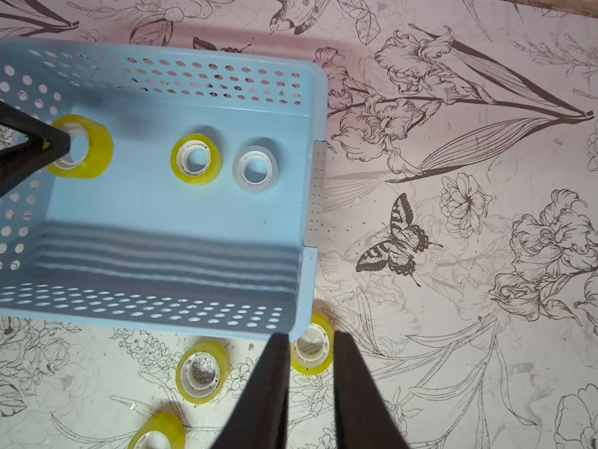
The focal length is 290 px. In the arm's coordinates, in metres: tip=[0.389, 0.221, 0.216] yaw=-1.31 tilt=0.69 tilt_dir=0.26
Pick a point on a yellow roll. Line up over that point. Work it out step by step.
Yellow roll: at (161, 426)
Spot straight below the gripper: (312, 299)
Error right in the picture ≈ -0.134 m
Error up in the picture ≈ -0.112 m
Picture right, in the arm's axes = (cos(yaw), sin(yaw)) = (cos(-1.31), sin(-1.31)) = (0.258, -0.966)
Picture up, in the arm's axes = (-sin(yaw), cos(yaw)) = (0.966, 0.258)
Move = error right × picture right + error up × picture up = -0.134 × (0.258, -0.966) + (-0.112) × (0.966, 0.258) = (-0.143, 0.101) m
Goal = tip + move = (0.389, 0.221) + (-0.143, 0.101) = (0.246, 0.322) m
Distance to move = √((-0.143)² + 0.101²) = 0.175 m
Lined up before moving (within 0.02 m)? 0.175 ≥ 0.02, so no
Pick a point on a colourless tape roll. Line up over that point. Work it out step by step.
Colourless tape roll: at (254, 168)
Spot straight below the gripper: (312, 299)
Error right in the picture ≈ -0.064 m
Error up in the picture ≈ 0.116 m
Picture right, in the arm's axes = (cos(yaw), sin(yaw)) = (cos(-1.31), sin(-1.31)) = (0.258, -0.966)
Picture up, in the arm's axes = (-sin(yaw), cos(yaw)) = (0.966, 0.258)
Move = error right × picture right + error up × picture up = -0.064 × (0.258, -0.966) + 0.116 × (0.966, 0.258) = (0.096, 0.092) m
Goal = tip + move = (0.389, 0.221) + (0.096, 0.092) = (0.485, 0.313) m
Distance to move = √(0.096² + 0.092²) = 0.133 m
Lined up before moving (within 0.02 m)? 0.133 ≥ 0.02, so no
